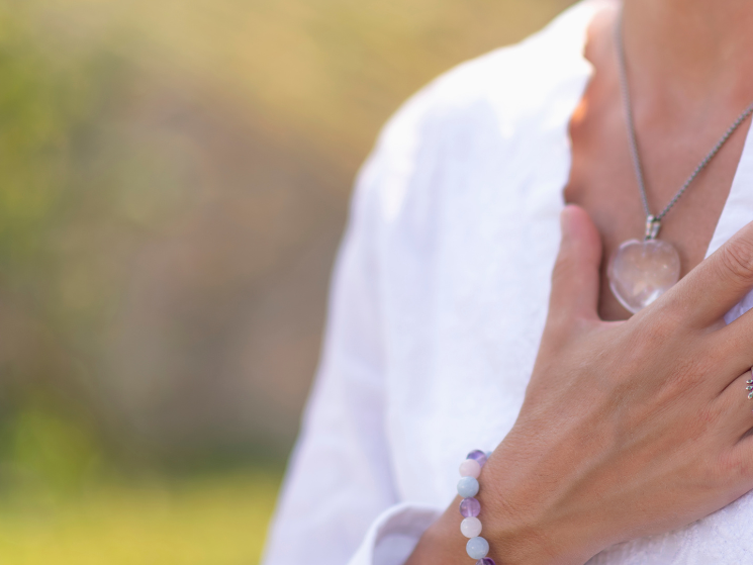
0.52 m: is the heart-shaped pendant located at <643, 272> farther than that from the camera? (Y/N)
N
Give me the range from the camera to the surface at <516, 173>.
0.447 m
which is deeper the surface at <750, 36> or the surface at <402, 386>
the surface at <402, 386>
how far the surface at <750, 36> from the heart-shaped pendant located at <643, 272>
0.102 m
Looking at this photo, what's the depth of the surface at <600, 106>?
0.448 m
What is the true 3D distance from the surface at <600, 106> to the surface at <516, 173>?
0.048 m
